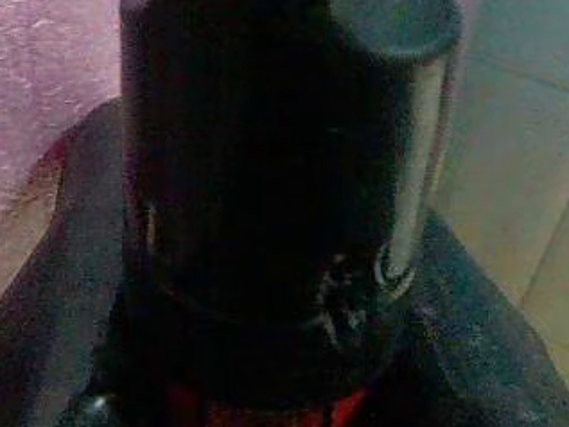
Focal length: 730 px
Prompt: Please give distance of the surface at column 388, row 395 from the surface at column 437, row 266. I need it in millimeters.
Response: About 12 mm

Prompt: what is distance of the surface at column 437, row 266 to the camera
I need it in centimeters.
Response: About 6.7 cm

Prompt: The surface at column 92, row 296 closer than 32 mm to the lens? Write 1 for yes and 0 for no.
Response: 0

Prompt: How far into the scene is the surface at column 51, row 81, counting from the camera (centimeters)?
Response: About 9.3 cm

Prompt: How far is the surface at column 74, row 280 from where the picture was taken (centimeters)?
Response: About 6.6 cm

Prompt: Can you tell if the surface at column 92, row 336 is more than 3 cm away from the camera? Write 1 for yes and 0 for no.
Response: 1

